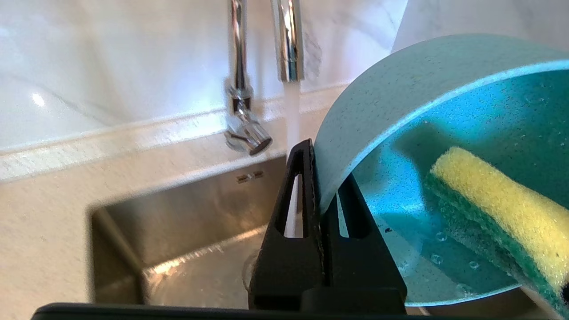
Tell me: the spot at (79, 101) or the chrome tap at (288, 39), which is nearer the camera? The chrome tap at (288, 39)
Need depth of the spot at (56, 111) from the camera. Roughly is fine. Write numbers in words. Four hundred nineteen millimetres
What's the distance between the spot at (79, 101) and the spot at (164, 59)? Roughly is fine. Write numbers in words. One hundred thirty-nine millimetres
